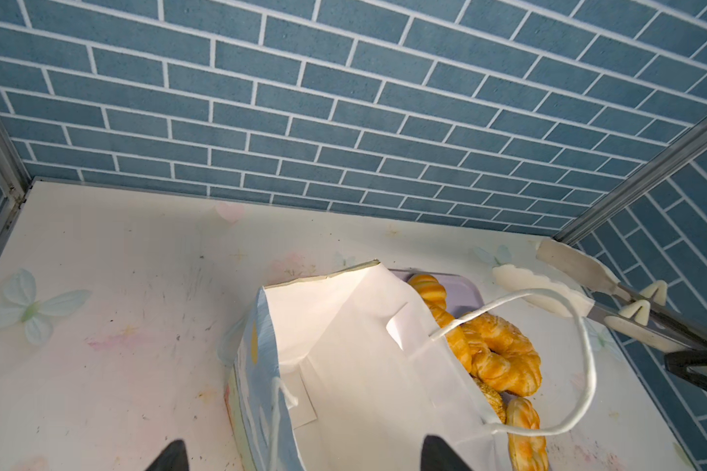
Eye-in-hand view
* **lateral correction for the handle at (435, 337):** right
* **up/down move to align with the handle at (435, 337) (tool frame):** 7.7 centimetres down
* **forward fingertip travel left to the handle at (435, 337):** 14.1 centimetres
